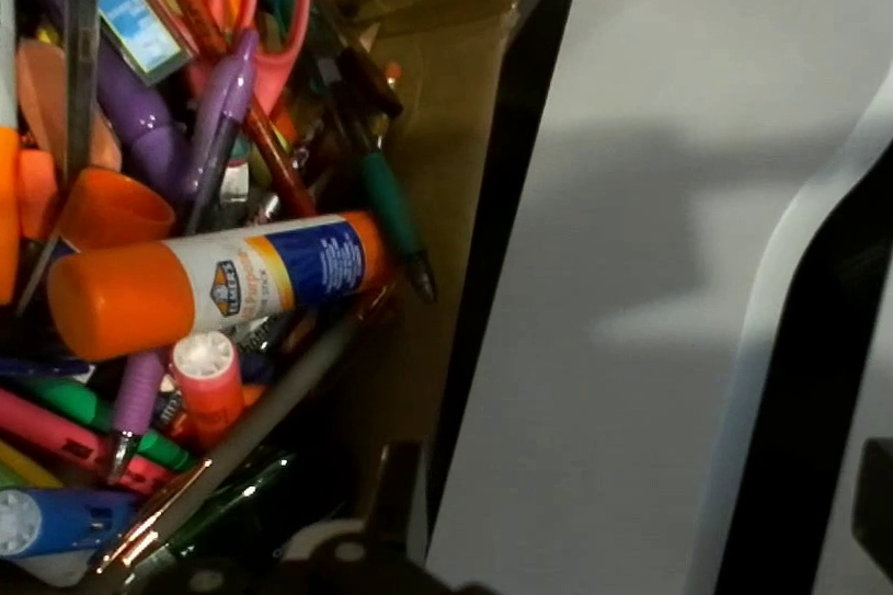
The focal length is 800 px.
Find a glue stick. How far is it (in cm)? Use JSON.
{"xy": [149, 293], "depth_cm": 20.3}
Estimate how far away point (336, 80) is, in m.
0.272
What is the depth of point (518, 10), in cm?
26.7
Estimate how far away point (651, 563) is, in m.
0.187
